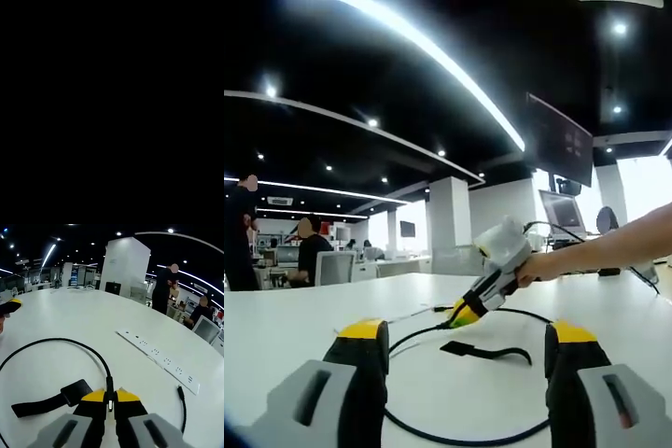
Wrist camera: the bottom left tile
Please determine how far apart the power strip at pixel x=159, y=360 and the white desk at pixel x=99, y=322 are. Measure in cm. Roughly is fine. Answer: Just about 23 cm.
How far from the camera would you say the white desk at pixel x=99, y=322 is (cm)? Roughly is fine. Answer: Its depth is about 34 cm.
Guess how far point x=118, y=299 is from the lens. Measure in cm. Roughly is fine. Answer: 81 cm, roughly.
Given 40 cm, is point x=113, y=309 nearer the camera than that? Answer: No
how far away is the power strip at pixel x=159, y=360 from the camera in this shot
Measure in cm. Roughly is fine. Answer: Looks like 22 cm.
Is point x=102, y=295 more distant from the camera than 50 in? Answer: No
